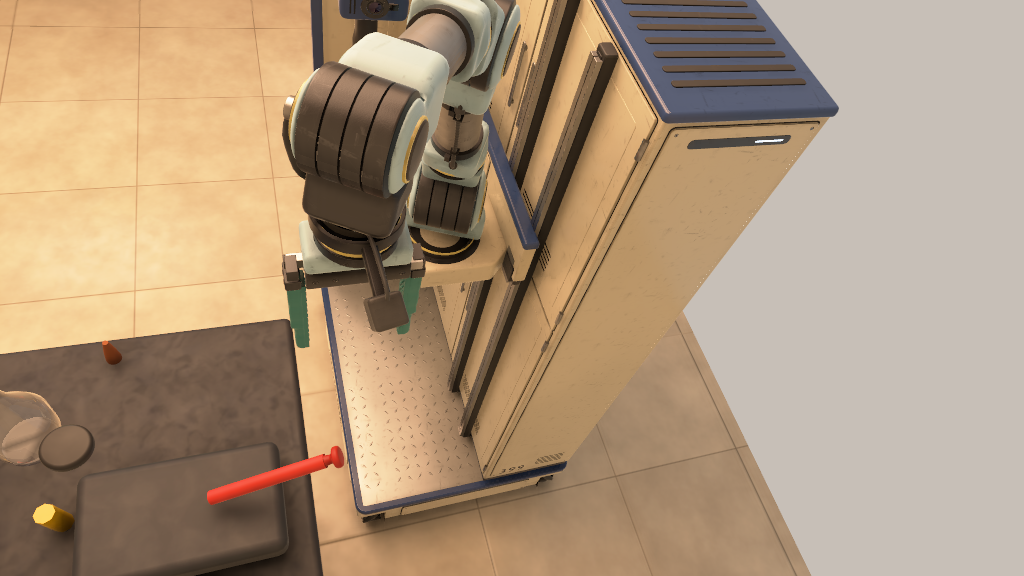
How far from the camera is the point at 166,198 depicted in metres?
2.32

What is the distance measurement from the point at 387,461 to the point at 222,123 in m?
1.57

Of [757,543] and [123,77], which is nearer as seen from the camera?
[757,543]

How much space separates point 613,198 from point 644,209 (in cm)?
4.6

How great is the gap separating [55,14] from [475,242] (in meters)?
2.59

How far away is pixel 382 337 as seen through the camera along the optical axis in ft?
6.56

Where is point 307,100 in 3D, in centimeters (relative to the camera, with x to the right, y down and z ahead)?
(-11.8, -10.9, 38.4)

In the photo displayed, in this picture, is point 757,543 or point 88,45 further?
point 88,45

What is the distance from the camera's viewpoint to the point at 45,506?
860 mm

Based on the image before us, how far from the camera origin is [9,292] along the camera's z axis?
2.01 metres

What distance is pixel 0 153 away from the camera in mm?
2283

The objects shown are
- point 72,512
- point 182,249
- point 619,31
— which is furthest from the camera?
point 182,249

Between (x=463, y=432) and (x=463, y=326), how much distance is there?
345mm

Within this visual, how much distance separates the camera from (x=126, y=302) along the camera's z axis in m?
2.07

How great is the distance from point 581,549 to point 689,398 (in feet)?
2.20

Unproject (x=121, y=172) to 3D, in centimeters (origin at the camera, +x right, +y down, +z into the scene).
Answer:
(-138.0, -40.8, 234.2)

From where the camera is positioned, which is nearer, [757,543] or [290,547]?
[290,547]

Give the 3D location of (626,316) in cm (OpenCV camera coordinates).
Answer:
(20.4, 5.1, 118.3)

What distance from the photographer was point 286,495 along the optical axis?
982mm

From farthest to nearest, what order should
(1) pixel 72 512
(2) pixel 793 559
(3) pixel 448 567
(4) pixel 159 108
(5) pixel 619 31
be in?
(4) pixel 159 108
(2) pixel 793 559
(3) pixel 448 567
(1) pixel 72 512
(5) pixel 619 31

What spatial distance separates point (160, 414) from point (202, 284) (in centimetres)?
125.4

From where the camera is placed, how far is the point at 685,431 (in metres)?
2.21

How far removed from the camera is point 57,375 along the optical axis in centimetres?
101.3
